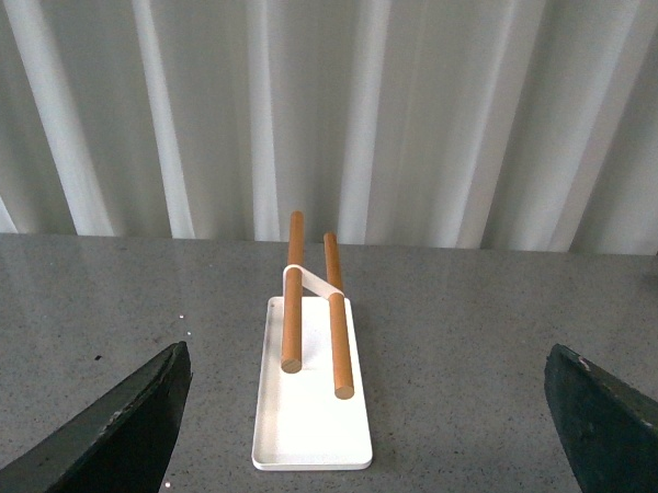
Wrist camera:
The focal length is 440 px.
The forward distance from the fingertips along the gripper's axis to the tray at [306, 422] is 21 centimeters.
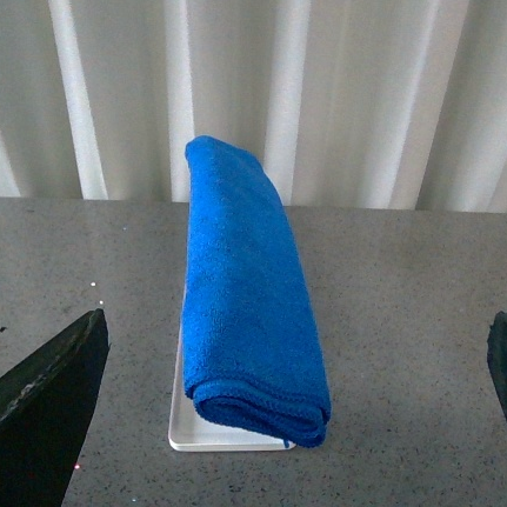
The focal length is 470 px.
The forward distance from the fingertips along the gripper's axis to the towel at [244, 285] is 20 centimeters.
